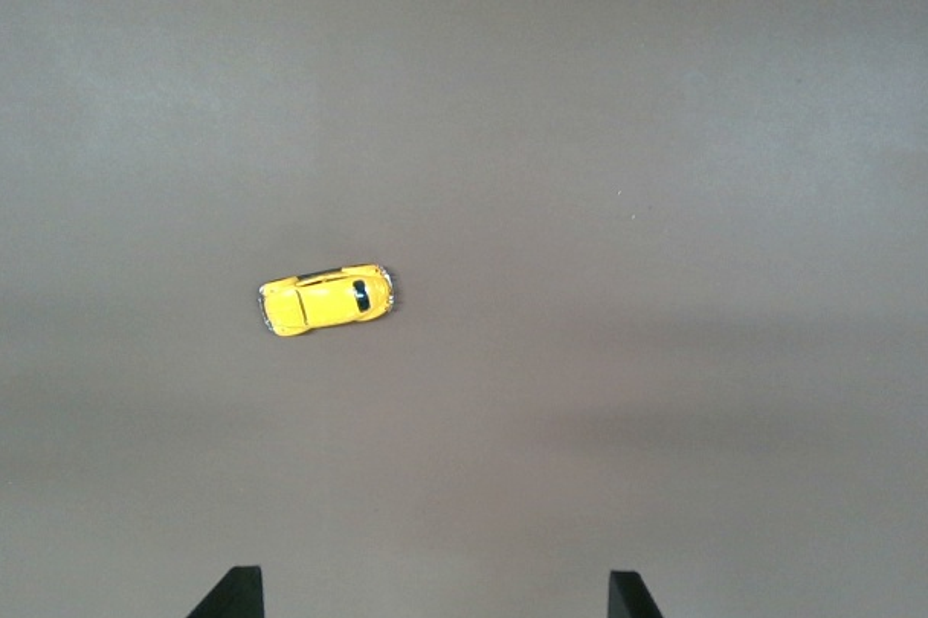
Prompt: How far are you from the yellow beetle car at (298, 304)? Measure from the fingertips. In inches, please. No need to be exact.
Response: 14

